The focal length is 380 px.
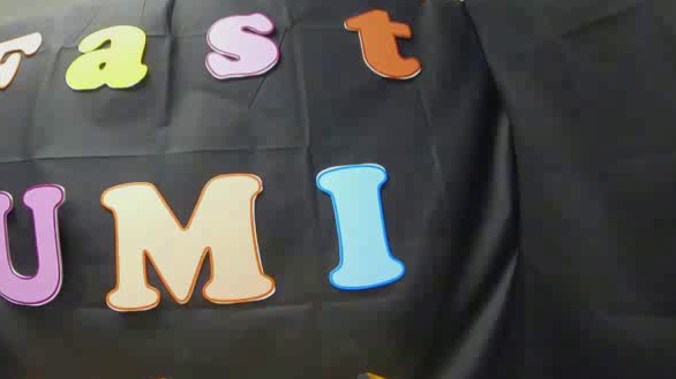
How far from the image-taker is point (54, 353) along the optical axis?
1.775 ft

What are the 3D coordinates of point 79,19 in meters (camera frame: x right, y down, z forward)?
(-0.773, -0.655, 0.833)

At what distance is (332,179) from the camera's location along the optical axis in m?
0.822

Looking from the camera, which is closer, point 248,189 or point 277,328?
point 277,328

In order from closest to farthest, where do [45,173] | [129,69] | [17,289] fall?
[17,289] → [45,173] → [129,69]

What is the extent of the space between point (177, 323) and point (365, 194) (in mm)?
512

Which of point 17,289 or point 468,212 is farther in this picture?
point 468,212

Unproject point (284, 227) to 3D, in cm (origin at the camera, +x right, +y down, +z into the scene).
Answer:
(-11.1, 9.0, 75.7)

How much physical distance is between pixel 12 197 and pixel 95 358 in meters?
0.472

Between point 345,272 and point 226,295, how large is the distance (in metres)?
0.249

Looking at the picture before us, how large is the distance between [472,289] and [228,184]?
625 millimetres

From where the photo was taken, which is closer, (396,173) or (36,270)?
(36,270)

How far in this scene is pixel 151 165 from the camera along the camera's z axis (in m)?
0.734

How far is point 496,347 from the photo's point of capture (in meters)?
0.792

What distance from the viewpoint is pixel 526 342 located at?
783 mm

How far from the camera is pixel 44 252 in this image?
57.3cm

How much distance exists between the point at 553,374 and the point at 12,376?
4.319 feet

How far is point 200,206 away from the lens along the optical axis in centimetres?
73.0

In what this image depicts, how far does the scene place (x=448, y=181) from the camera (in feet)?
2.871

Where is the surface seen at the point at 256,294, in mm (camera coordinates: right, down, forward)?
(-158, 237, 690)

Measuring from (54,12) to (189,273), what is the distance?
1110mm

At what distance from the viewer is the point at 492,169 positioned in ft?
3.056

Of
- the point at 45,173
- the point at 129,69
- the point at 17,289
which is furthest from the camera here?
the point at 129,69
